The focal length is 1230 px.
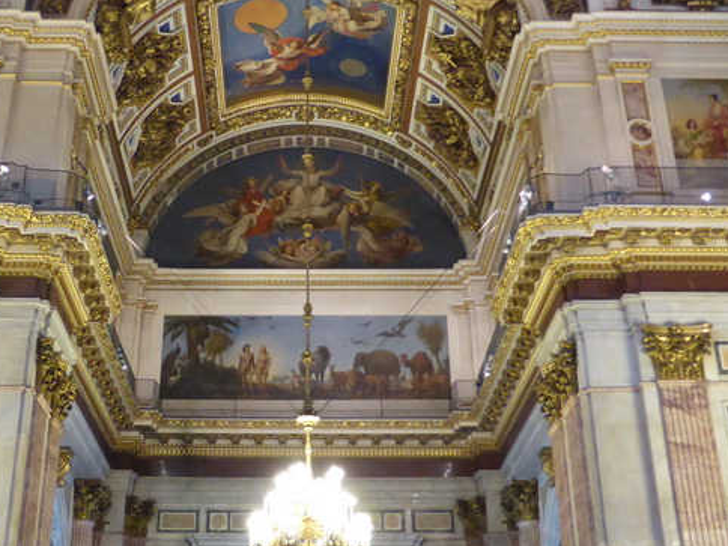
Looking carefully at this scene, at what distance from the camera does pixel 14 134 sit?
13.7 metres

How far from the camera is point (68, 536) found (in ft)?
55.6

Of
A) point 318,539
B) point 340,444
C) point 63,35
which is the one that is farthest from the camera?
point 340,444

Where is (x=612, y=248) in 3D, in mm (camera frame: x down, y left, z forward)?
(-257, -2600, 12960)

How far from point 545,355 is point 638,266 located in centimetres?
164

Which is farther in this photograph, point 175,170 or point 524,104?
point 175,170

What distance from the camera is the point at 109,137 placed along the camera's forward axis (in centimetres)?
1684

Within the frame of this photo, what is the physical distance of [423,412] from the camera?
1940 centimetres

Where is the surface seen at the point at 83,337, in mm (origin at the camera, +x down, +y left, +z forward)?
(763, 3319, 14416)

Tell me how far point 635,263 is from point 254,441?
7.86 meters

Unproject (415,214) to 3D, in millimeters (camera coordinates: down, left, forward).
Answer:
(-993, -868, 20702)

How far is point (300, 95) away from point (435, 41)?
3.13 meters

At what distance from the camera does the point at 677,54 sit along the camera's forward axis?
1449 cm

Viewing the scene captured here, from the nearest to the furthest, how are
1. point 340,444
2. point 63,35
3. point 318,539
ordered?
point 318,539, point 63,35, point 340,444

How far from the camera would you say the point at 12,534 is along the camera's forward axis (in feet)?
38.6

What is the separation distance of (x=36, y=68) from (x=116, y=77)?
2660mm

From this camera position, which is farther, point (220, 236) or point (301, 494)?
point (220, 236)

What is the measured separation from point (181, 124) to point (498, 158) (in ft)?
17.0

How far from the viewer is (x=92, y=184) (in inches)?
610

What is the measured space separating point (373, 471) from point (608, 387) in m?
7.06

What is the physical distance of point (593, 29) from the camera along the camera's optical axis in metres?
14.4

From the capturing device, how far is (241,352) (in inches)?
773

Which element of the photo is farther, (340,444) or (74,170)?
(340,444)
